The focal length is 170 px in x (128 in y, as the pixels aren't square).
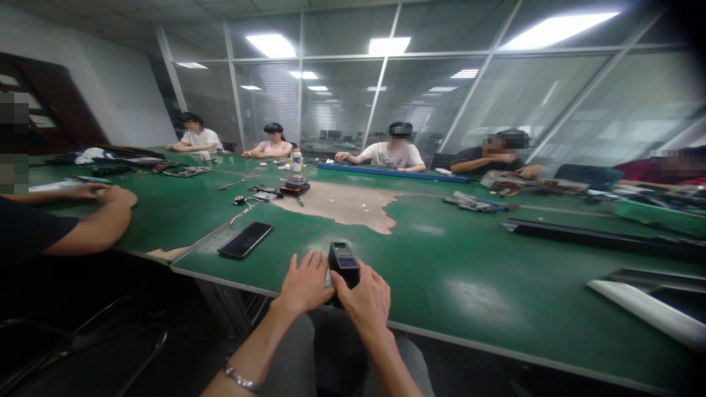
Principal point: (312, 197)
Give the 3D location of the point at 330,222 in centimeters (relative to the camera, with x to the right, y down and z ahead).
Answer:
(6.7, 11.9, 61.9)

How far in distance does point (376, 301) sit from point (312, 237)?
0.858ft

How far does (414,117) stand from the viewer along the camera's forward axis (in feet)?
21.433

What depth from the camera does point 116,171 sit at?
1184 millimetres

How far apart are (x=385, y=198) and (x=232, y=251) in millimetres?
773

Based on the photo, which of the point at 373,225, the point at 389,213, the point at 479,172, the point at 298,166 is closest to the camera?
the point at 373,225

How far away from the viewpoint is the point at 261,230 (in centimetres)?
53.3

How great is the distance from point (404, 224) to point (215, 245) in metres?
0.643

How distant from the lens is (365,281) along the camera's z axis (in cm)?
32.1

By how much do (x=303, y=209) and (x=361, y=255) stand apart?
325 millimetres

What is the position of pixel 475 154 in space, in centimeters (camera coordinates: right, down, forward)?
(167.2, -58.1, 173.5)

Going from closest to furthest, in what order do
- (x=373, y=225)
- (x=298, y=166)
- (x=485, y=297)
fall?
(x=485, y=297)
(x=373, y=225)
(x=298, y=166)

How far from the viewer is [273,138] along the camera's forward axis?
220.5cm

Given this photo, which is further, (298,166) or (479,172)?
(479,172)

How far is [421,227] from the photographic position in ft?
2.072

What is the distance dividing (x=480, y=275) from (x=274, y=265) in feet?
1.670

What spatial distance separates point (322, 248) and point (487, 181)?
155.0 centimetres

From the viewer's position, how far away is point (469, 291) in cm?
37.9

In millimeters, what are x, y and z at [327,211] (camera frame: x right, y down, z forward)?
(64, 73, 704)

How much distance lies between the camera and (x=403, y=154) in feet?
5.659

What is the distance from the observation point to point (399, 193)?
994 mm

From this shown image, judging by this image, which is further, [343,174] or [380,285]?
[343,174]

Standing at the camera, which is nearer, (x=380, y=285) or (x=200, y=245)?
(x=380, y=285)
